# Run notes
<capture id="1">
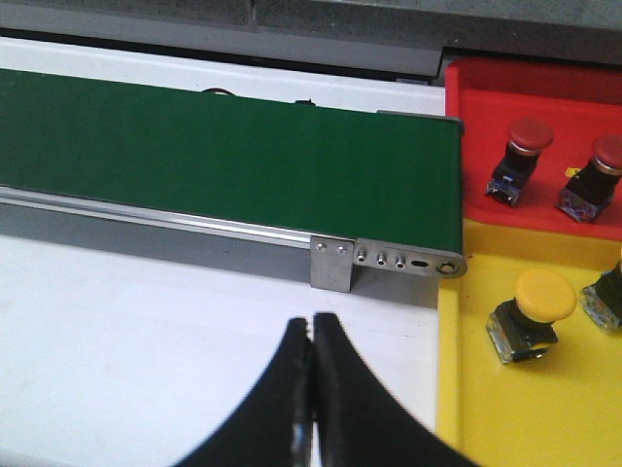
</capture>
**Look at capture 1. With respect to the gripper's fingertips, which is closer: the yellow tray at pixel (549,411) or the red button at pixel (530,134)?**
The yellow tray.

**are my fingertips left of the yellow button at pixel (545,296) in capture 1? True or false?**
True.

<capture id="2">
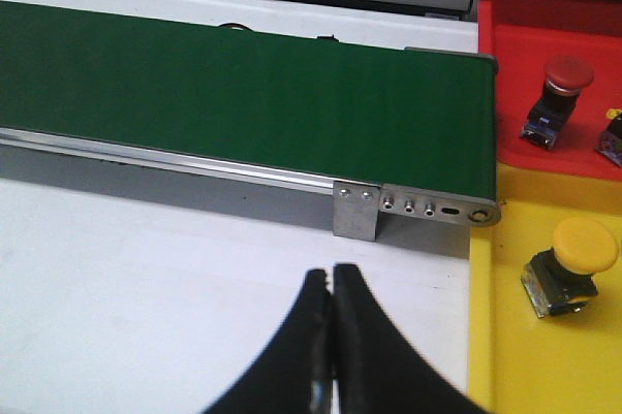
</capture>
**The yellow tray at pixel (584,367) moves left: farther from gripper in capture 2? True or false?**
False.

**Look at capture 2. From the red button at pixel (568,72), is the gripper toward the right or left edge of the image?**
Left.

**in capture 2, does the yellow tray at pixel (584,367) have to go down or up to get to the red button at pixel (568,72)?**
Up.

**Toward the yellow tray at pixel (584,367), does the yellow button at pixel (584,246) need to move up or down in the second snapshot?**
Down.

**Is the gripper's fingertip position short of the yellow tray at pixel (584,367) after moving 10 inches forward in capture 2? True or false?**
False.

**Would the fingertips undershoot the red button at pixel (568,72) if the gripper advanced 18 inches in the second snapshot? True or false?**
False.

